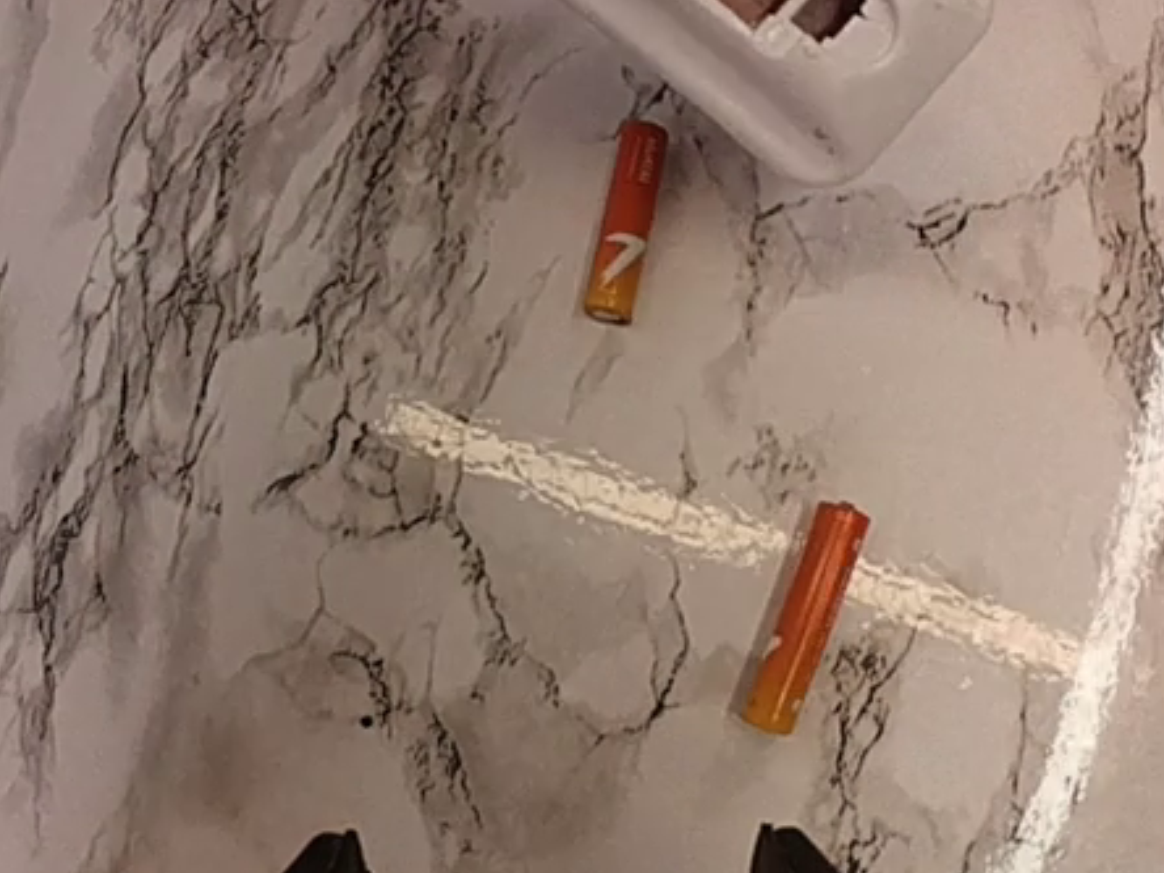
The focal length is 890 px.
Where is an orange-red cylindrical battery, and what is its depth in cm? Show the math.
Position in the image: (837, 528)
Opposite edges: (767, 729), (848, 504)
Size in the image = √((848 - 767)² + (729 - 504)²) = 239 px
True size ≈ 4.3 cm
Depth = focal length × true size / size in the image = 890 × 4.3 / 239 = 16.0 cm
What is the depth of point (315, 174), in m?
0.212
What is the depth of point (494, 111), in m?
0.201
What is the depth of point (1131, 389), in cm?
14.9
